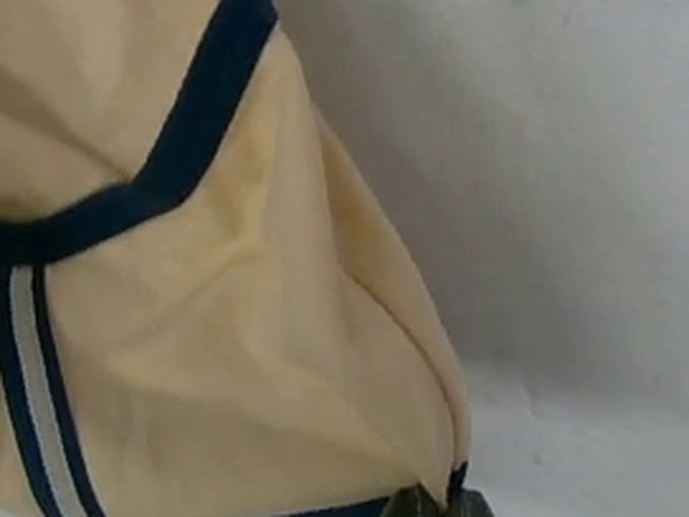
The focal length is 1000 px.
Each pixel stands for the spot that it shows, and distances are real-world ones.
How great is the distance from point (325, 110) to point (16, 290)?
2.94 inches

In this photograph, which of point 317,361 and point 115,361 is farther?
point 115,361

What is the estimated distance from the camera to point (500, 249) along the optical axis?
0.189m

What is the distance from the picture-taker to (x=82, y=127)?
0.205 m

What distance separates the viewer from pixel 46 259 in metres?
0.210

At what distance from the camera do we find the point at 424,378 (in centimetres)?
16.5

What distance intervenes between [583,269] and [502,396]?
0.103 ft

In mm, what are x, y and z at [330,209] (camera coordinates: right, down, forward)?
(-2, -8, 177)

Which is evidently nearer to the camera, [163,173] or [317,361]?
[317,361]

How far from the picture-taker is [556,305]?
18.9 cm

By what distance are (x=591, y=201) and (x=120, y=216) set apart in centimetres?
9.1

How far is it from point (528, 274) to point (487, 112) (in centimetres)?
3.2

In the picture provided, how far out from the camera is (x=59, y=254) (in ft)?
0.684

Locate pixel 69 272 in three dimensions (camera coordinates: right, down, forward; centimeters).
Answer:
(-5.5, 0.3, 20.8)

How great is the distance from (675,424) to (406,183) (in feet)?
0.229

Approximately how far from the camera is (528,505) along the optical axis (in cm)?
20.2

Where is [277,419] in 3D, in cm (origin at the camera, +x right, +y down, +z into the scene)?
(-1.1, 2.8, 17.2)

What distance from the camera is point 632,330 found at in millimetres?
185

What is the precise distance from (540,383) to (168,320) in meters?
0.073

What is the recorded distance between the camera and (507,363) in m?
0.195

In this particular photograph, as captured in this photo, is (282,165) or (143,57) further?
(143,57)
